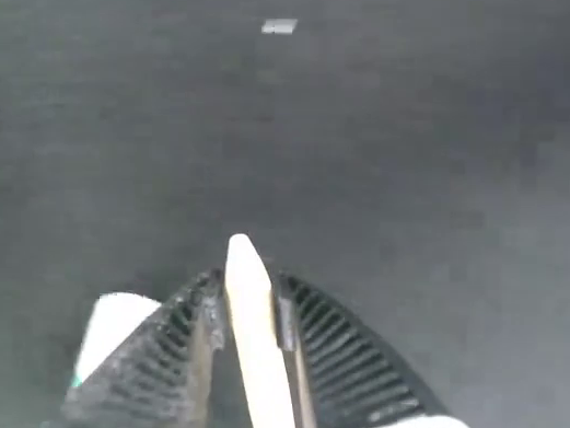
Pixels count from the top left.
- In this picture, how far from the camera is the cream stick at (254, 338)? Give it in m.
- 0.131 m
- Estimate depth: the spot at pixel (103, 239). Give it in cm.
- 13.9 cm
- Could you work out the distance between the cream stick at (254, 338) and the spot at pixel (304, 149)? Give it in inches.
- 2.1 in
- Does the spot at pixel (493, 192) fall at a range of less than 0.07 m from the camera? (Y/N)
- N
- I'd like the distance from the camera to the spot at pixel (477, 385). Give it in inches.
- 7.0 in
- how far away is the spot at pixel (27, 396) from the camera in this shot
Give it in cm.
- 15.2 cm
